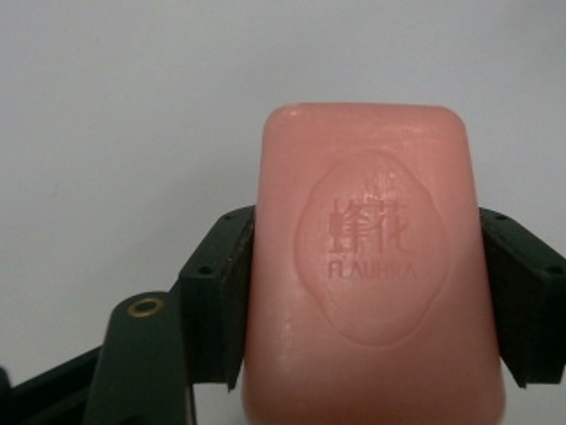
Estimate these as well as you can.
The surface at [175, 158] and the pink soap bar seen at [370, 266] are 12.9 cm apart.
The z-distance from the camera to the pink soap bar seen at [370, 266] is 7.0 cm.
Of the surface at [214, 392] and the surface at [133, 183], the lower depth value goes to the surface at [214, 392].
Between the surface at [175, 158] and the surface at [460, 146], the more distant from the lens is the surface at [175, 158].
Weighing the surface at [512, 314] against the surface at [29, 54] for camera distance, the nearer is the surface at [512, 314].
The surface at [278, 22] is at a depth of 20.7 cm.
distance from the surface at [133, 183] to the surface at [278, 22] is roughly 11.5 cm
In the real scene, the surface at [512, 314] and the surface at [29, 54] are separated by 24.7 cm, point to point.
